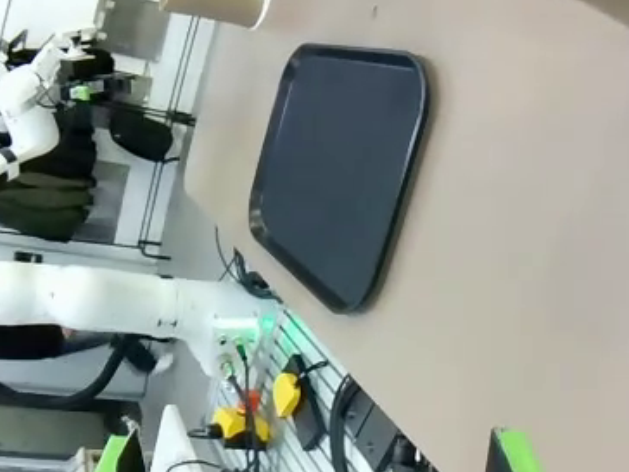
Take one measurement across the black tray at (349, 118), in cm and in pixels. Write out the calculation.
Real span: about 26.5 cm
Edge pixels: (304, 285), (367, 50)
Apparent span = sqrt((367 - 304)^2 + (285 - 50)^2) = 243 px
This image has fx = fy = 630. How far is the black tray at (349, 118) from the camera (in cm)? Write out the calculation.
Depth = focal length * real span / apparent span = 630 * 26.5 / 243 = 68.7 cm
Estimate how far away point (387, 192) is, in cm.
58.4
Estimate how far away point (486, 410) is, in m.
0.441
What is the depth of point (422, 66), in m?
0.539
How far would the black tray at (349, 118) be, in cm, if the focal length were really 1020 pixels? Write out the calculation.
Depth = focal length * real span / apparent span = 1020 * 26.5 / 243 = 111.2 cm
